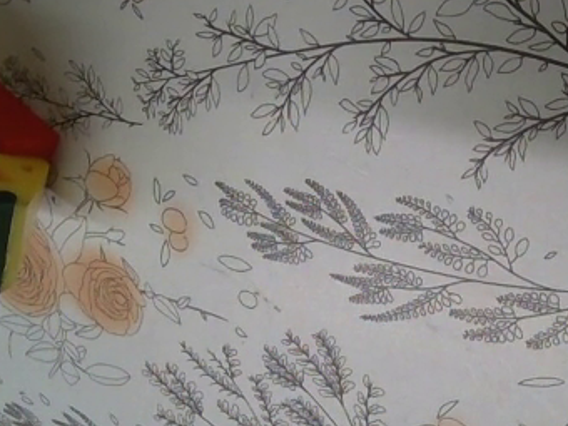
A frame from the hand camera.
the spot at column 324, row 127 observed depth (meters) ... 0.166
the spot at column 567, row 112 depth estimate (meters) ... 0.135
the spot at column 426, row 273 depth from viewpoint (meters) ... 0.162
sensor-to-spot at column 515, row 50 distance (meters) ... 0.138
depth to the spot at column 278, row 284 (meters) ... 0.186
